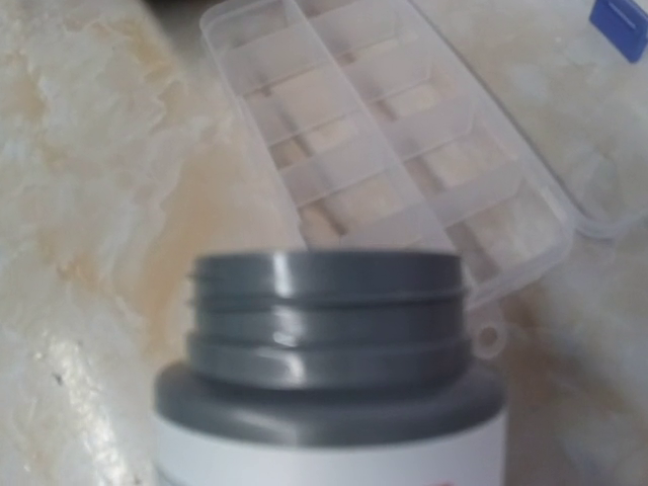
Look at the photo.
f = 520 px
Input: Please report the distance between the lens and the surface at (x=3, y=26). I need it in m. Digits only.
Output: 0.220
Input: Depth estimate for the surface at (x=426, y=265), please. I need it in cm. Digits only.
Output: 6.1
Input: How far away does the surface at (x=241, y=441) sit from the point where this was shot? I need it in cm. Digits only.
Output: 5.3
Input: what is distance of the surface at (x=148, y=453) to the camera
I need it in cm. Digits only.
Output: 12.8
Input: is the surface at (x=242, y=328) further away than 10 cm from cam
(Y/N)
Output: N.
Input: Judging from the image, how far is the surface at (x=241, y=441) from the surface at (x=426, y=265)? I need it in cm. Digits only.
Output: 2.9
